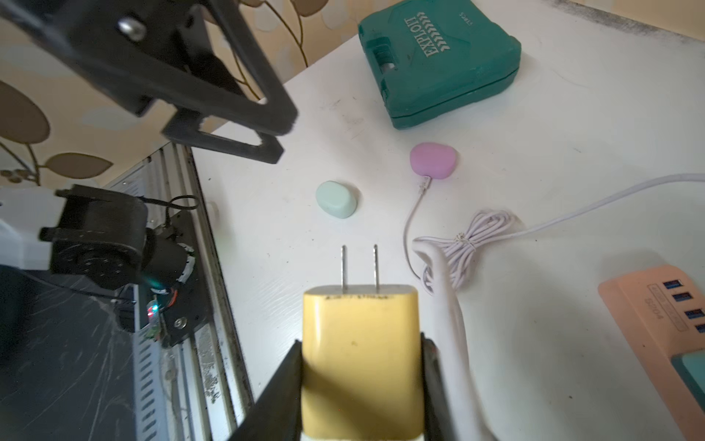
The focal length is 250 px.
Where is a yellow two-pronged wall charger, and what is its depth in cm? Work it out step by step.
Location: (358, 381)
Edge pixels: (302, 344), (420, 344)
Apparent span = 420 - 302 = 118 px
True span ≈ 4.2 cm
Depth = focal length * true span / apparent span = 250 * 4.2 / 118 = 8.9 cm
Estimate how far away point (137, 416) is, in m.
0.293
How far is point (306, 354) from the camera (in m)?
0.087
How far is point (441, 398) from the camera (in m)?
0.071
